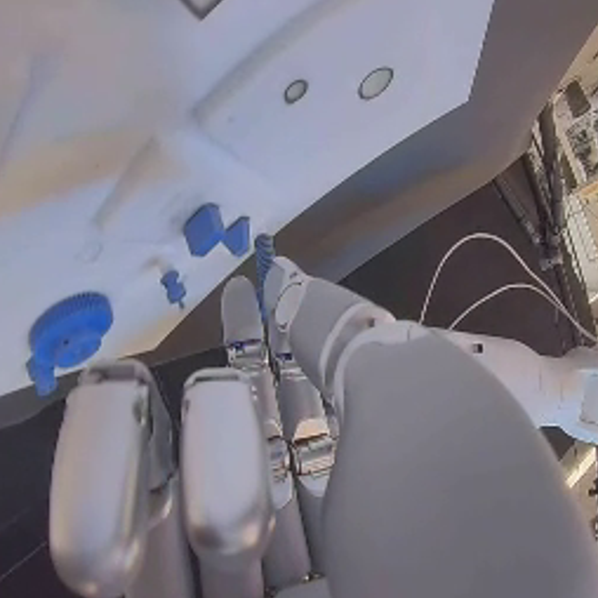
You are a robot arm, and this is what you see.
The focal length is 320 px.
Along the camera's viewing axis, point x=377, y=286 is 66 centimeters out.
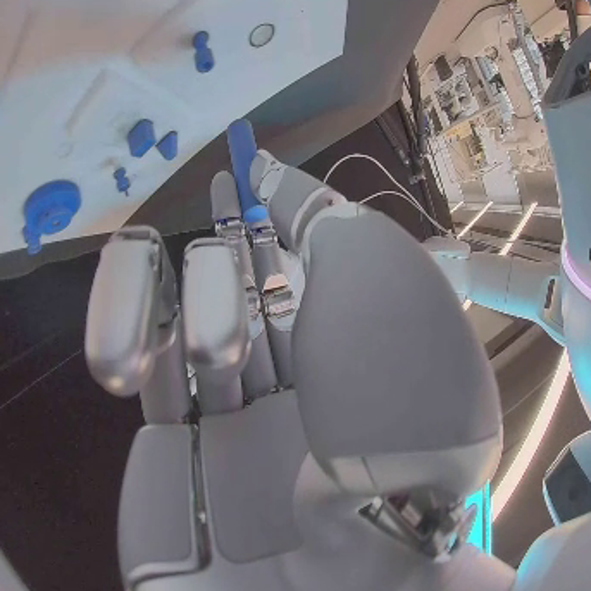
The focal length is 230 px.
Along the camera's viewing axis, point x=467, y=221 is 327 centimeters out.
